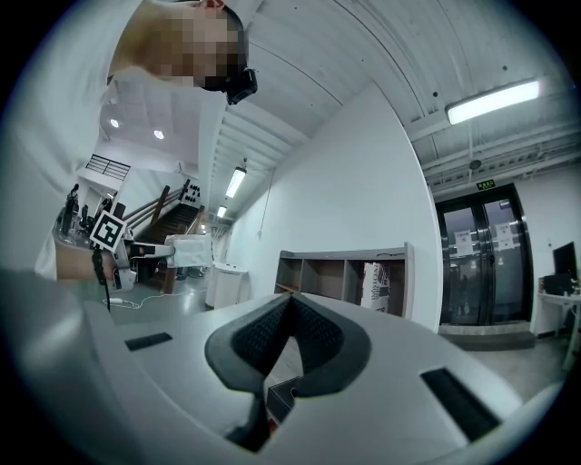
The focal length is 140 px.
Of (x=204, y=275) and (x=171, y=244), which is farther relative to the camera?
(x=204, y=275)

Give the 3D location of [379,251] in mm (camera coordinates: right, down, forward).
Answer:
(392, 106, 567)

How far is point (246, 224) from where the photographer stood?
9.508ft

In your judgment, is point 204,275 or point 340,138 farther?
point 204,275

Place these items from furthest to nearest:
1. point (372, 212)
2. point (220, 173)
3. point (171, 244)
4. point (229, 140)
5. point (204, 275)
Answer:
point (204, 275) > point (220, 173) > point (229, 140) > point (372, 212) > point (171, 244)

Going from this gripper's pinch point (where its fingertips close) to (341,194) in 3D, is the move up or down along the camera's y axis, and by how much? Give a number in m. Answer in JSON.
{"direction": "up", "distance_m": 0.278}

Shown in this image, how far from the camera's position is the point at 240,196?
11.649 feet

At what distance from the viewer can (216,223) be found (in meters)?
4.515

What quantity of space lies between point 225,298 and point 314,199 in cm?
158.3

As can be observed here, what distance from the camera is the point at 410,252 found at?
0.400 m

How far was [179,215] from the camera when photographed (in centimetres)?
415.2

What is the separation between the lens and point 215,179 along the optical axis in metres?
2.902

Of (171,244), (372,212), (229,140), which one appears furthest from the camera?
(229,140)

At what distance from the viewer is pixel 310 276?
0.814 metres

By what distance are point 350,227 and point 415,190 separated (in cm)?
38.6

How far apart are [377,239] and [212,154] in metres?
2.556

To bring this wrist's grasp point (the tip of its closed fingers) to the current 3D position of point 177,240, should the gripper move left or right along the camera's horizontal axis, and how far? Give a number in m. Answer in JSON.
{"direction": "left", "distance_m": 0.299}

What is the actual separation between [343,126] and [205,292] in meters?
3.635

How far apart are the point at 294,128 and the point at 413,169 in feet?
4.400

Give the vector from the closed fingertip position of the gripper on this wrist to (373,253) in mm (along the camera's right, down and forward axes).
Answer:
(372, 65, 464)

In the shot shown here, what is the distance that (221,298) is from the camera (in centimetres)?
148.6

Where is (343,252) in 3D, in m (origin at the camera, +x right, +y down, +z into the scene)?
(0.274, 0.131, 0.723)

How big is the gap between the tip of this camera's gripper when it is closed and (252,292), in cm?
184.3

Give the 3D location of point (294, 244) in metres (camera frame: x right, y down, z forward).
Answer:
(0.006, 0.144, 1.184)

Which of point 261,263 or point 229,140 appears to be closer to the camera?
point 261,263

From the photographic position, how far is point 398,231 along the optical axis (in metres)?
0.527

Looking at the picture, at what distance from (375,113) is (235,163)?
241.0cm
